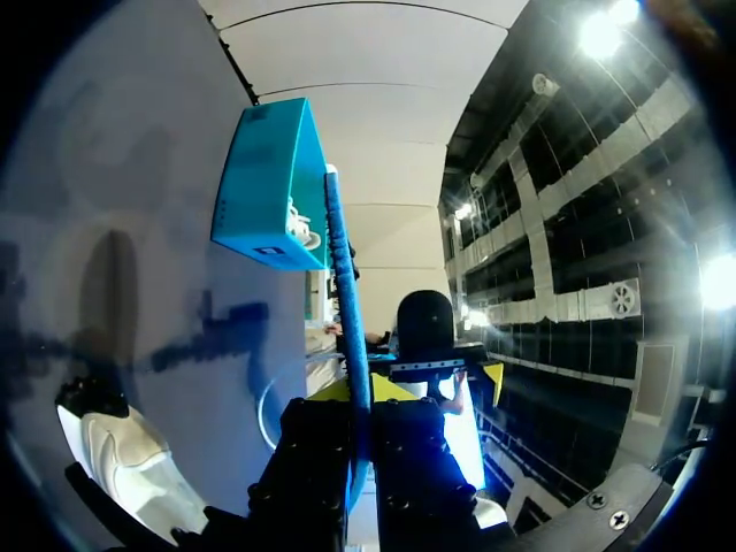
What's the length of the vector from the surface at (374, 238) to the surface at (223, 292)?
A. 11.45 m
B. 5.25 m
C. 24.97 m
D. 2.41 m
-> D
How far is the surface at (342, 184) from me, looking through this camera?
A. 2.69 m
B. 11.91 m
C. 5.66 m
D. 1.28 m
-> A
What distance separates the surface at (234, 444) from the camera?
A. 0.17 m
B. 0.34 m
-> B
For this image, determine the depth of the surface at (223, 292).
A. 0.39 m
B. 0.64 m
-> A
